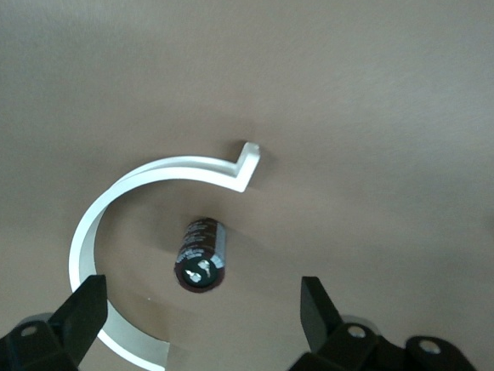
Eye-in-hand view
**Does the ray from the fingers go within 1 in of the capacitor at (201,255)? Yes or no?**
Yes

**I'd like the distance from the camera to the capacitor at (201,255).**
7.3 in

